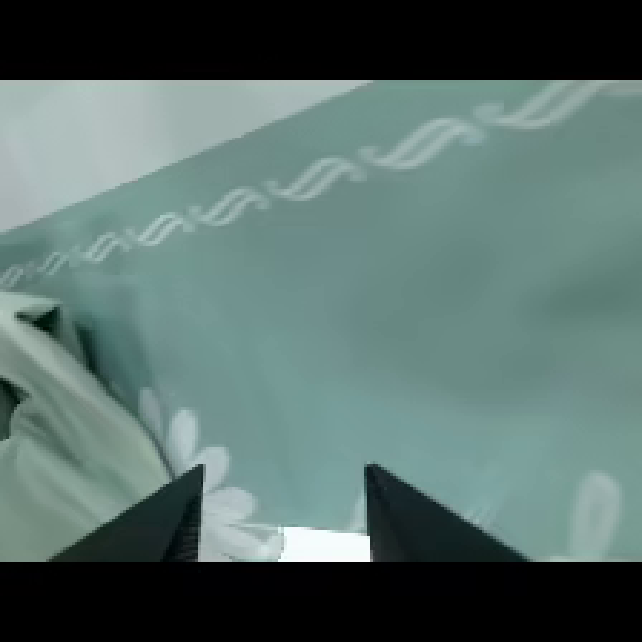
Q1. Give me the range from the camera to pixel [176, 437].
A1. approx. 0.28 meters

Q2. Now find how far pixel [176, 437] is from pixel [417, 442].
A2. approx. 0.11 meters

Q3. Could you estimate how far pixel [58, 333] is from the camera?
A3. approx. 0.30 meters

